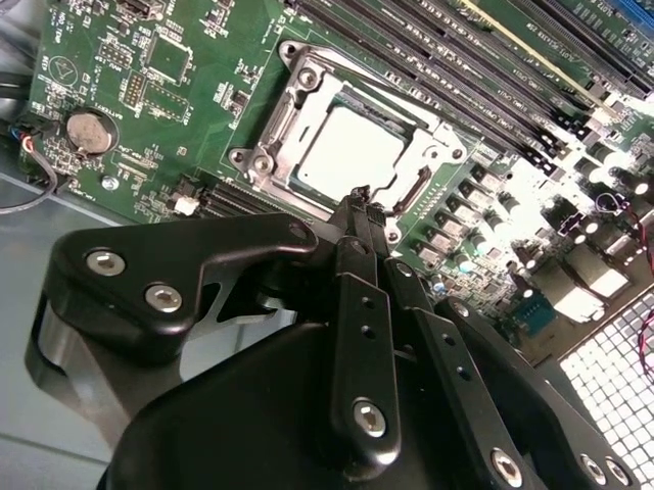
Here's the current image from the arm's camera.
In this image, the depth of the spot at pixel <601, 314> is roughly 220 mm.
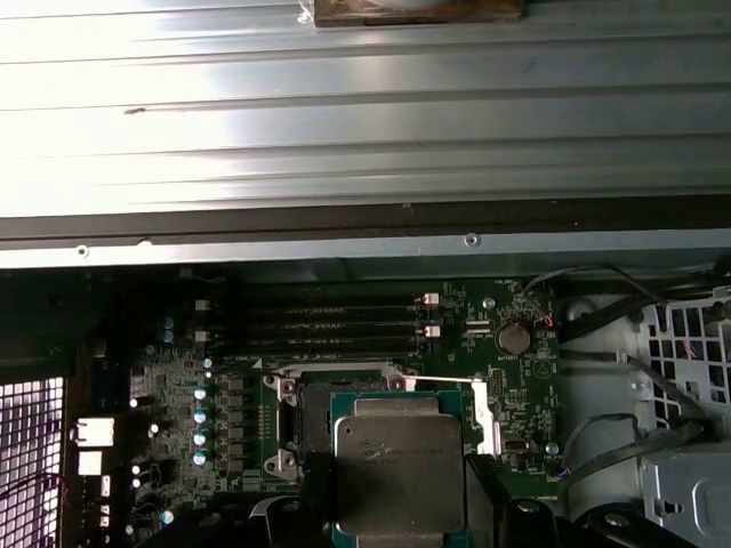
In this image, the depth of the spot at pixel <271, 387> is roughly 299 mm.
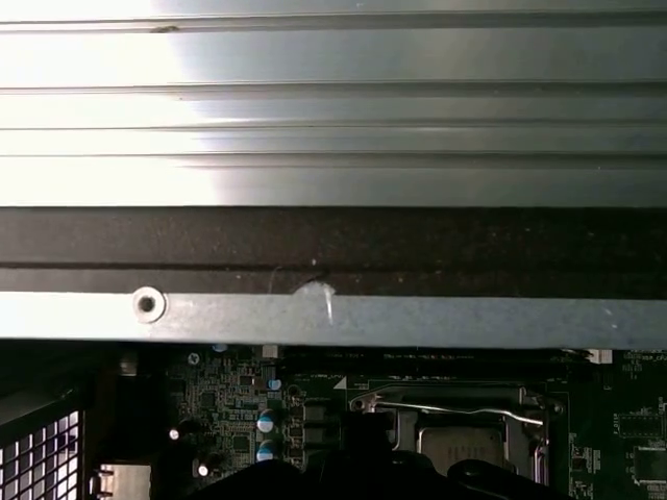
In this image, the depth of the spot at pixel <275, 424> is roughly 200 mm.
